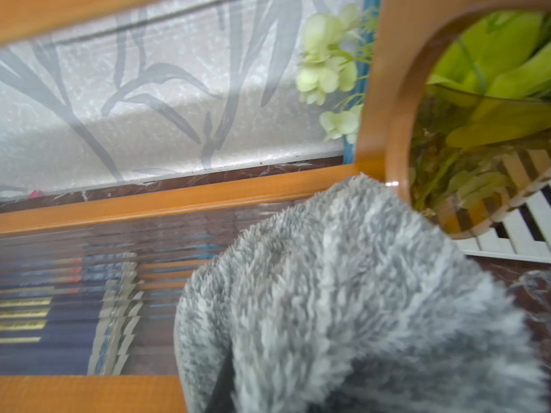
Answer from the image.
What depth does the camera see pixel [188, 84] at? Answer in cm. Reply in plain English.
Estimated at 35.6 cm.
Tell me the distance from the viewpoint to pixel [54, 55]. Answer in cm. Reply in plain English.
Looks like 30.8 cm.
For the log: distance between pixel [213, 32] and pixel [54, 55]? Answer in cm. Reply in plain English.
About 23.9 cm, straight-line.
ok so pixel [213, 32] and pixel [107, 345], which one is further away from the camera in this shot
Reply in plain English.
Pixel [213, 32] sits farther back.
